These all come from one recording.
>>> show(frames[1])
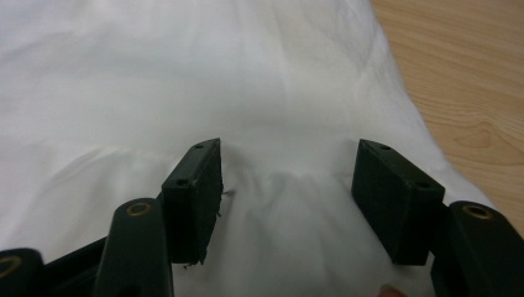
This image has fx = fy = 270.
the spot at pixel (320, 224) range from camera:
9.5 cm.
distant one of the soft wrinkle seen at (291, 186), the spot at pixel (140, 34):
The spot at pixel (140, 34).
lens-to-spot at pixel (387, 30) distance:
17.6 cm.
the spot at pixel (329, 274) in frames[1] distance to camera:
8.7 cm.
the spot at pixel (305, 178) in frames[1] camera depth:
10.8 cm.
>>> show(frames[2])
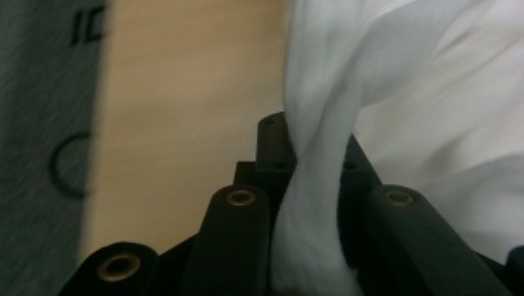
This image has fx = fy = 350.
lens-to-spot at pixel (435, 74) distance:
11.1 cm.
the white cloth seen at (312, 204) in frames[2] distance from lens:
7.7 cm.
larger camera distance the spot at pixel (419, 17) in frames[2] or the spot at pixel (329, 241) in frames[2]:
The spot at pixel (419, 17) in frames[2].
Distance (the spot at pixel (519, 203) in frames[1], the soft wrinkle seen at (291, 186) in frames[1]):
11.5 cm.
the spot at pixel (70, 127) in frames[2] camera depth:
89.8 cm.
